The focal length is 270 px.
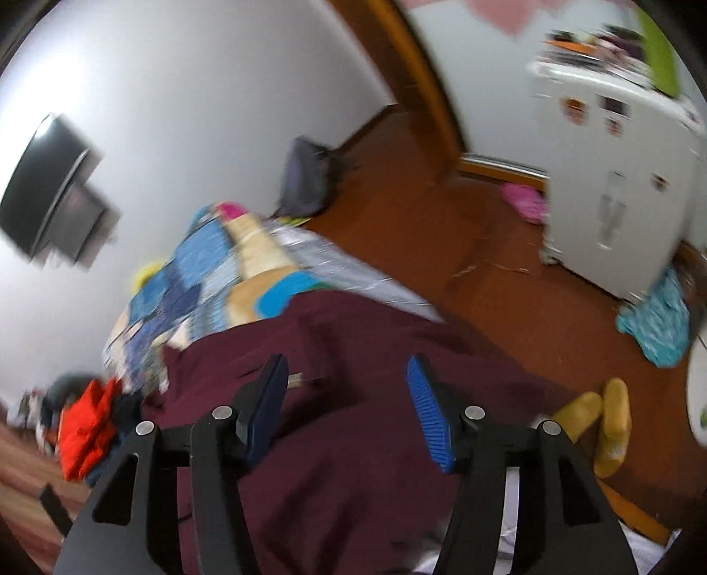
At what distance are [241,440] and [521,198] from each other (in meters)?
1.059

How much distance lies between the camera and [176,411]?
0.326 m

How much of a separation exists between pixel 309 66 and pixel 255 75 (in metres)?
0.375

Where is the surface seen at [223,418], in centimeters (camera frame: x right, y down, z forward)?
(-3.5, 3.6, 6.8)

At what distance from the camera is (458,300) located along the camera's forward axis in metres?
0.826

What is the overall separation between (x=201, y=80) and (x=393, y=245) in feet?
4.611

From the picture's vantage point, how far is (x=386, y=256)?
1086 mm

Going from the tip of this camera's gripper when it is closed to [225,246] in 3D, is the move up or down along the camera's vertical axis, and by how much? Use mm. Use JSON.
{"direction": "up", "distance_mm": 177}

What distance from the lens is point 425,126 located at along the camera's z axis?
143.9 centimetres

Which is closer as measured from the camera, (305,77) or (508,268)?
(508,268)

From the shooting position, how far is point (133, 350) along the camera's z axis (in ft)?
2.216

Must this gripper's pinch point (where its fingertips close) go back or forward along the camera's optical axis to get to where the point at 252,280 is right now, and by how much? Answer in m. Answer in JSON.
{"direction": "forward", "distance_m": 0.334}

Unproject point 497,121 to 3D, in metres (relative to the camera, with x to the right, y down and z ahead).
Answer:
(0.542, -0.611, 0.713)

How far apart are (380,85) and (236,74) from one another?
3.499 feet

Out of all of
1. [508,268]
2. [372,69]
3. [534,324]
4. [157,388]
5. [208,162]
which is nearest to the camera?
[157,388]

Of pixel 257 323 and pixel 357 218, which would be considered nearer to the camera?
pixel 257 323

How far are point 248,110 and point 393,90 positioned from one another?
1.040 m

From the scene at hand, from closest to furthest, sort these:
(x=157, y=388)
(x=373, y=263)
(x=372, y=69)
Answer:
1. (x=157, y=388)
2. (x=373, y=263)
3. (x=372, y=69)

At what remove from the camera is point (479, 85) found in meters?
0.625

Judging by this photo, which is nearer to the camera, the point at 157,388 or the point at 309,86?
the point at 157,388

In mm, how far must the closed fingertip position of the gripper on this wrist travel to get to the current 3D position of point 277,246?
629

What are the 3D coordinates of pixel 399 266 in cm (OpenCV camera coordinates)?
(21.0, -10.3, 102.3)

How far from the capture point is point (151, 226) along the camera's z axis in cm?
125.4

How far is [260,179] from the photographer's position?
5.057ft

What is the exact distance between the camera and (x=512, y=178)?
0.845 meters

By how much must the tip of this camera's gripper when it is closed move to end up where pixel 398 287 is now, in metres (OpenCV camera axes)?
(0.107, -0.049, 0.413)

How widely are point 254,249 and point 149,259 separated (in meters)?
1.119
